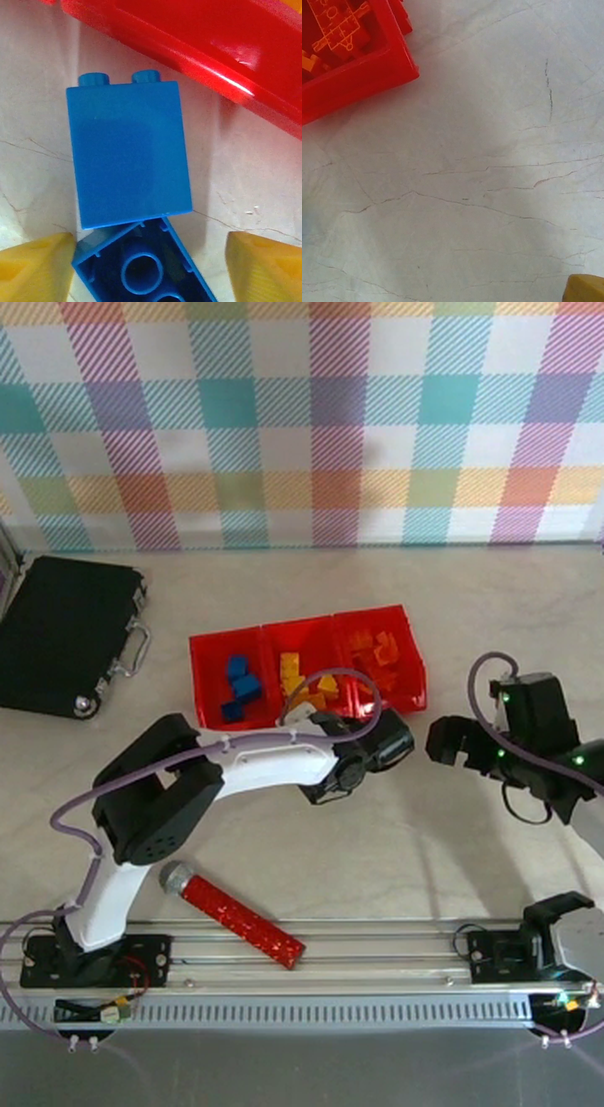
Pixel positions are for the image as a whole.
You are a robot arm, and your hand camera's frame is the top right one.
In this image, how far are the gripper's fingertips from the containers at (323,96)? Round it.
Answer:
My estimate: 18 centimetres.
